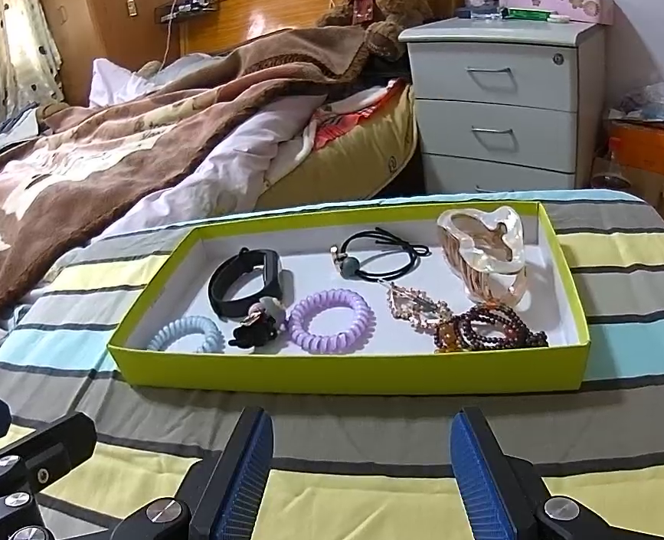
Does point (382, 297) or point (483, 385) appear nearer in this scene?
point (483, 385)

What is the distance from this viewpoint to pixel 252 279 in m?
0.359

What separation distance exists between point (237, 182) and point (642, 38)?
112.7 centimetres

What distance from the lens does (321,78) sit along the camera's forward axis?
105.5 centimetres

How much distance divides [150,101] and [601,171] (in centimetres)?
129.4

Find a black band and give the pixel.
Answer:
[245, 283]

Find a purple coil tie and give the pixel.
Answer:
(329, 318)

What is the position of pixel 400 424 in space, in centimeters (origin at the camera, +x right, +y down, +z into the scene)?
(3.4, 7.7, 22.6)

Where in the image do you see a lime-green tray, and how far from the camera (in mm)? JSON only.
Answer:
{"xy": [354, 378], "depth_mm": 237}

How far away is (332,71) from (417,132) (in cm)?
25.7

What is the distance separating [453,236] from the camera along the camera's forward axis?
0.297 meters

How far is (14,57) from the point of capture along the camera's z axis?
2.042m

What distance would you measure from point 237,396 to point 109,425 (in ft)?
0.287

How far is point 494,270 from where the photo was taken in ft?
0.830

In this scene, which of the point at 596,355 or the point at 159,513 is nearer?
the point at 159,513

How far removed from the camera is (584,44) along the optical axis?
0.812m

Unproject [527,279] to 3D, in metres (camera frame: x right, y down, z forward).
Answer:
(0.130, 0.005, 0.297)

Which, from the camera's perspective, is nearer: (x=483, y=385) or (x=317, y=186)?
(x=483, y=385)

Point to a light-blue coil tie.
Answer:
(186, 328)

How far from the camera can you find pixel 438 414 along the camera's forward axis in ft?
0.742

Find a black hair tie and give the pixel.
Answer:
(381, 251)

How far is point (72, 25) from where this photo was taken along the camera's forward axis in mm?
1912
